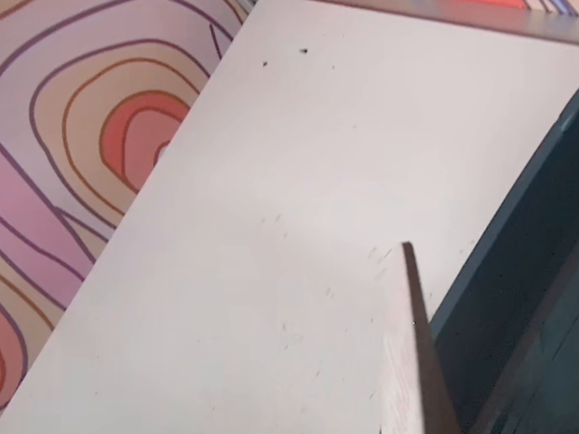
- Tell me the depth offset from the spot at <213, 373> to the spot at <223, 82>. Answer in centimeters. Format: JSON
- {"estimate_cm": 14.8}
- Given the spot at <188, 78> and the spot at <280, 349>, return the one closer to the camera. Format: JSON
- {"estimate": "spot at <280, 349>"}
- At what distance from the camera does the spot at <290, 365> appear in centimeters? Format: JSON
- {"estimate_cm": 38.1}
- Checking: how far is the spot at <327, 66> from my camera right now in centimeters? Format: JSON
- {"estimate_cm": 49.0}
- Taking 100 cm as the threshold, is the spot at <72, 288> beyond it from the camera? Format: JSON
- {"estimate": false}
